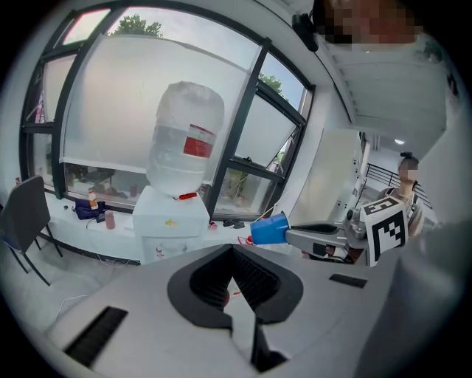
the cup width (real): 5.3 cm
camera depth of the dispenser: 37.1 cm
